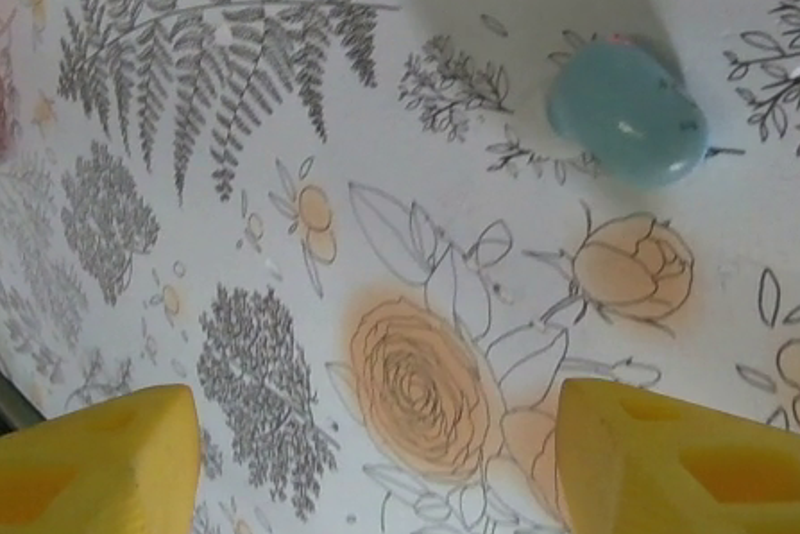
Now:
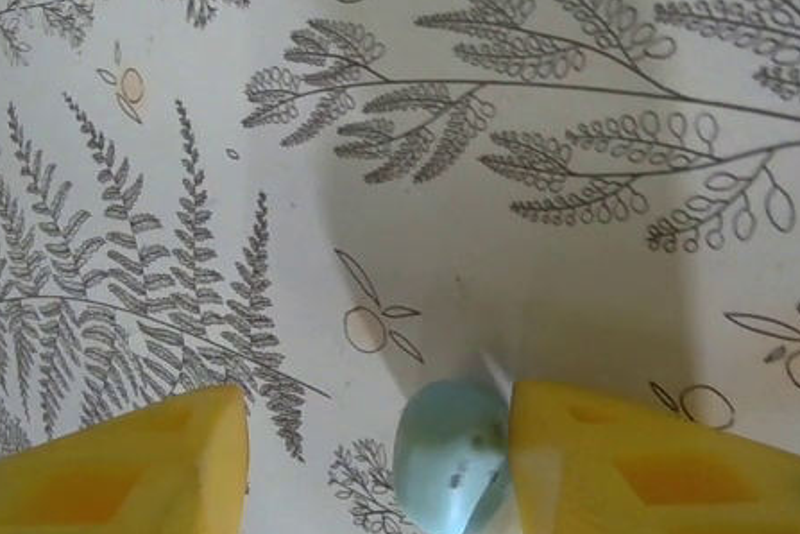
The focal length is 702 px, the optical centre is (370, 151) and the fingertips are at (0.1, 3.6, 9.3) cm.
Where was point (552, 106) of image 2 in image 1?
out of view
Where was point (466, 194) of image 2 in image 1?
out of view
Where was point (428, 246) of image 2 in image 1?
out of view
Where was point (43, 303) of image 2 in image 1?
[139, 33]
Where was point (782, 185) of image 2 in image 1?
out of view
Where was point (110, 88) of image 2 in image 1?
out of view
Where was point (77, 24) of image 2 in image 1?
out of view
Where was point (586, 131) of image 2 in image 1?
out of view
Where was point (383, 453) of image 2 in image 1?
[450, 45]
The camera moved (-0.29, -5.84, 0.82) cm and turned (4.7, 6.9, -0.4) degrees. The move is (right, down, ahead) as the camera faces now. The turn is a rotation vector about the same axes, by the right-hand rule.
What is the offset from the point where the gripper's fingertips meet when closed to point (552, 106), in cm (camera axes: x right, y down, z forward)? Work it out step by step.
Same point in image 1: out of view, so can't triangulate
Depth ≈ 9.1 cm
Right of the camera = (x − centre x) × depth ÷ focal length = (552 − 370) × 9.1 ÷ 702 = 2.4 cm
Down from the camera = (y − centre y) × depth ÷ focal length = (106 − 151) × 9.1 ÷ 702 = -0.6 cm
Offset = (right, down, depth) − fingertips = (2.4, -0.6, 9.1) − (0.1, 3.6, 9.3) = (2.3, -4.2, -0.2) cm
Between the fingers? no
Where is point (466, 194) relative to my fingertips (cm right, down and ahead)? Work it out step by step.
Same point in image 1: out of view, so can't triangulate
Depth ≈ 10.1 cm
Right of the camera = (x − centre x) × depth ÷ focal length = (466 − 370) × 10.1 ÷ 702 = 1.4 cm
Down from the camera = (y − centre y) × depth ÷ focal length = (194 − 151) × 10.1 ÷ 702 = 0.6 cm
Offset = (right, down, depth) − fingertips = (1.4, 0.6, 10.1) − (0.1, 3.6, 9.3) = (1.3, -3.0, 0.8) cm
Between the fingers? no
